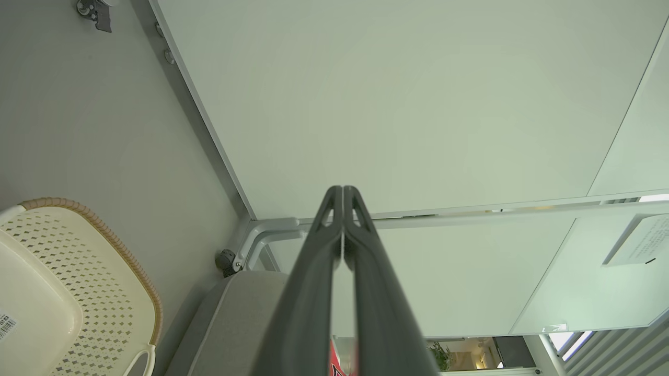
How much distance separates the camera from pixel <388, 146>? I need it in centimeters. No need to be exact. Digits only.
74
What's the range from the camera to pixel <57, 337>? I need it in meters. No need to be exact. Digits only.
0.38
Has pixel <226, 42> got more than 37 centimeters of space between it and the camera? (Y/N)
Y.
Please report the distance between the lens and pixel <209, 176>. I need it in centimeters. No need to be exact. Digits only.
82
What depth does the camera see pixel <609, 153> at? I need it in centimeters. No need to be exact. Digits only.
69
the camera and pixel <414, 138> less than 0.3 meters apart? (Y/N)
N.
